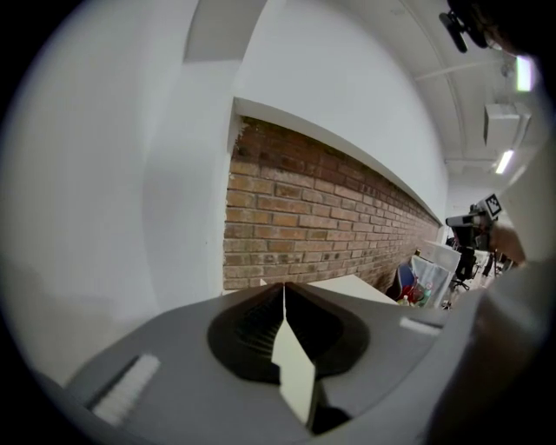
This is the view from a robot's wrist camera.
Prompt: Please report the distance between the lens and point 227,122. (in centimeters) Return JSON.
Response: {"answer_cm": 27.5}

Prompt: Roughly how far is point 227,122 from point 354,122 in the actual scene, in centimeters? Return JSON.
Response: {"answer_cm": 44.7}

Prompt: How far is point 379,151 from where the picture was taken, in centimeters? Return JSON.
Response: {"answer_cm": 46.7}

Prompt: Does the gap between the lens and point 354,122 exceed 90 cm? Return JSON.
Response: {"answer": false}

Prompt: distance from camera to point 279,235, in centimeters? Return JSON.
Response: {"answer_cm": 53.5}

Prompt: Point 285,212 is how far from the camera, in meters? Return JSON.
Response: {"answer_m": 0.525}

